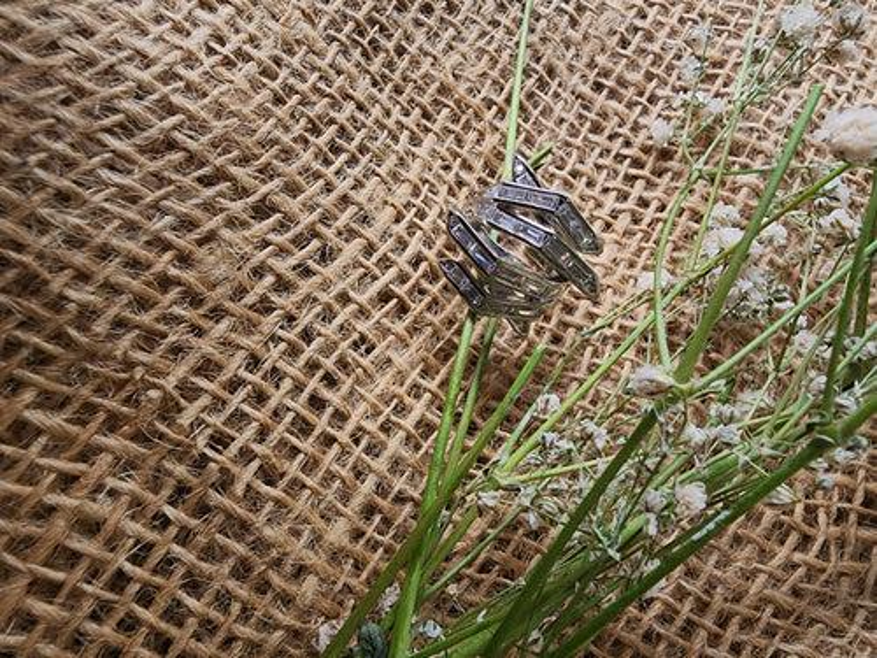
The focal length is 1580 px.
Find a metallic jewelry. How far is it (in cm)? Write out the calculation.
Position in the image: (534, 237)
Opposite edges: (469, 306), (569, 199)
Apparent span = sqrt((569 - 469)^2 + (306 - 199)^2) = 146 px
True span: about 2.2 cm
Depth = focal length * true span / apparent span = 1580 * 2.2 / 146 = 23.8 cm
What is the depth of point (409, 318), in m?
0.24
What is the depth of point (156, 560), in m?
0.21
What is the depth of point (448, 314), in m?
0.25
